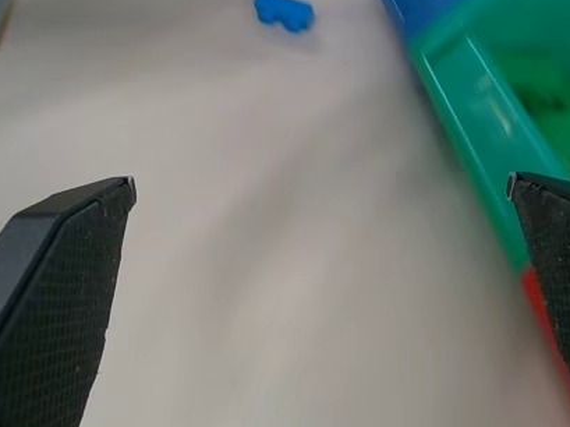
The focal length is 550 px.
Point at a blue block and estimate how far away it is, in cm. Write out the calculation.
Location: (282, 10)
Edge pixels: (254, 2), (313, 22)
Apparent size = √((313 - 254)² + (22 - 2)²) = 62 px
Physical size ≈ 3.3 cm
Depth = focal length × physical size / apparent size = 550 × 3.3 / 62 = 29.3 cm
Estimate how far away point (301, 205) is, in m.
0.213
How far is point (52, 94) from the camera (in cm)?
24.4
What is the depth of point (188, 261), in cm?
19.1
